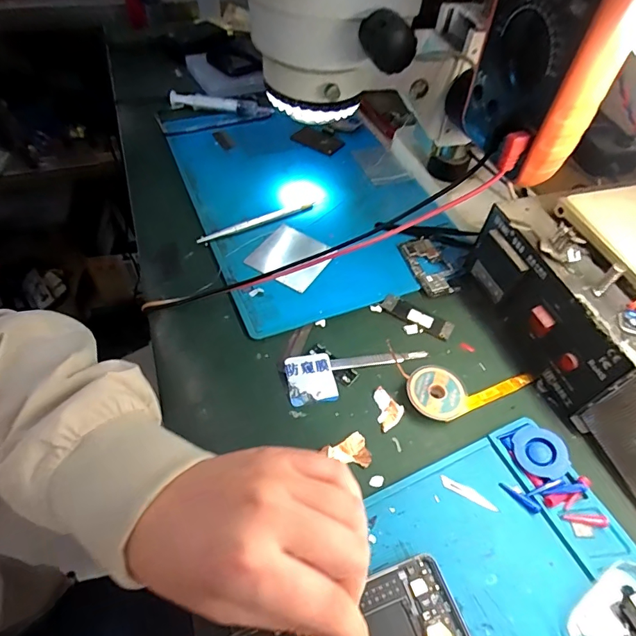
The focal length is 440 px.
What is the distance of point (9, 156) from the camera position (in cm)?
84.3

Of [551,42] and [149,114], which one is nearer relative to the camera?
[551,42]

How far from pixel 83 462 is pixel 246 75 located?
0.533 meters

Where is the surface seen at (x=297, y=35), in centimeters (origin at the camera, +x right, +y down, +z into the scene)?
(-1.4, -19.9, 30.9)

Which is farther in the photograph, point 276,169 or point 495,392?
point 276,169

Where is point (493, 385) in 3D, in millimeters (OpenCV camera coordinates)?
(142, 55, 355)

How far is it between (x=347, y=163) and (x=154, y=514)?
426 mm

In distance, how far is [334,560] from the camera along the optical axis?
19.7 cm

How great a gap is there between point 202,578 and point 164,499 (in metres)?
0.047

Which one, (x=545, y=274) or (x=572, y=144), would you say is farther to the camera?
(x=545, y=274)

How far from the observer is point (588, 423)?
0.326 m

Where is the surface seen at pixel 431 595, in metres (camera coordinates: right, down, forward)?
(0.066, 0.162, 0.257)

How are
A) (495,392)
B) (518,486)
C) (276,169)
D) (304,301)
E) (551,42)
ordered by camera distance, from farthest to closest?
(276,169) → (304,301) → (495,392) → (518,486) → (551,42)

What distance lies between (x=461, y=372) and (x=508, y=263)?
3.81 inches

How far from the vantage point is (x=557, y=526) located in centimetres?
28.8

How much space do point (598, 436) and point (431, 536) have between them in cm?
14.8

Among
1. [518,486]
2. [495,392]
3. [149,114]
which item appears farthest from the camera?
[149,114]

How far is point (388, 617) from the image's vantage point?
9.90 inches

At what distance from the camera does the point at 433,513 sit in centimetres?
29.1

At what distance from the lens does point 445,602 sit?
256 mm

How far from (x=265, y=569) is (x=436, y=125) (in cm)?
38.9

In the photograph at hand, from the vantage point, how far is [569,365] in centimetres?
31.8

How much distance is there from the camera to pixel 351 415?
331 millimetres
